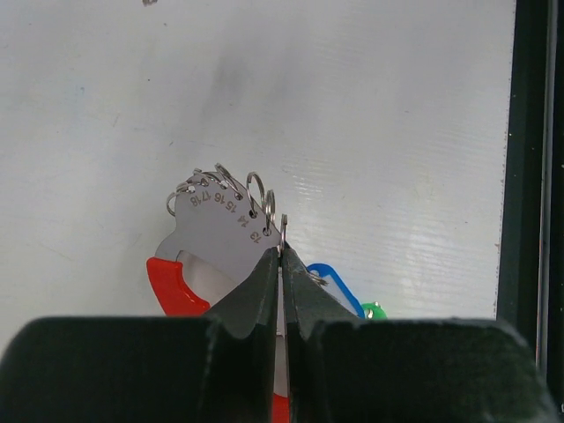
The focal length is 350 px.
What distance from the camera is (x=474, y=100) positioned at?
0.243 m

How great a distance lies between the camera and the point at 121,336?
33mm

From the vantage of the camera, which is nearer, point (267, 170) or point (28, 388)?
point (28, 388)

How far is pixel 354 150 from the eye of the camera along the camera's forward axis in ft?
0.762

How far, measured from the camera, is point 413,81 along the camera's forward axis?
246mm

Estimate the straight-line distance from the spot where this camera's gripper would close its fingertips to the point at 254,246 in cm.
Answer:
1.8

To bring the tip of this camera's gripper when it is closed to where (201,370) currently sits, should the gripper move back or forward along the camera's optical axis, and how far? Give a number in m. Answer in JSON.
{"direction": "back", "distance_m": 0.115}

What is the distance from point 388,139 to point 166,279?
0.166 m

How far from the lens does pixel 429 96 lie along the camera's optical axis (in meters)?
0.243

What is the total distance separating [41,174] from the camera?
0.740 ft

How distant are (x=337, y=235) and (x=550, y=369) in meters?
0.146

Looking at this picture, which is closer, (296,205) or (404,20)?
(296,205)

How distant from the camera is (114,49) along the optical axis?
0.822 feet

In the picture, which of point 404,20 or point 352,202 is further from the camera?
point 404,20

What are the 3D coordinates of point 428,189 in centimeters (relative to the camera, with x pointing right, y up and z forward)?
(9.5, 1.8, 22.6)

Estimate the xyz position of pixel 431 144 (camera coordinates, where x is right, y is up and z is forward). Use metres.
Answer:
(0.100, 0.049, 0.234)

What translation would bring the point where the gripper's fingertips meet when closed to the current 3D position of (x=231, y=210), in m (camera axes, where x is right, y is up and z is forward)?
(-0.023, 0.020, 0.011)

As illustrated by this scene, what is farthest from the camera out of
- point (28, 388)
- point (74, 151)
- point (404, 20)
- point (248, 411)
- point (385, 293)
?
point (404, 20)

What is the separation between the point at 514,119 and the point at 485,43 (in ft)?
0.208

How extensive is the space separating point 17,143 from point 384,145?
24.8cm

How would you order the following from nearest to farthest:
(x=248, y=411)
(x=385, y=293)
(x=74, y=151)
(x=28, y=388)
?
(x=28, y=388)
(x=248, y=411)
(x=385, y=293)
(x=74, y=151)

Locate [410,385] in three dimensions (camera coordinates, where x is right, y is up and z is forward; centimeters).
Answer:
(1.1, -1.5, 3.0)

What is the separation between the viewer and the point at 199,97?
241 millimetres

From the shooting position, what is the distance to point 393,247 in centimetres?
21.6

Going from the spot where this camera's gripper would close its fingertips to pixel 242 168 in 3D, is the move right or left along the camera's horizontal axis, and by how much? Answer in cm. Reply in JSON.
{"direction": "left", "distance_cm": 2.5}

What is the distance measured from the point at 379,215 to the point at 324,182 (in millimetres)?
41

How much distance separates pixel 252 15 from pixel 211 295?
0.681 ft
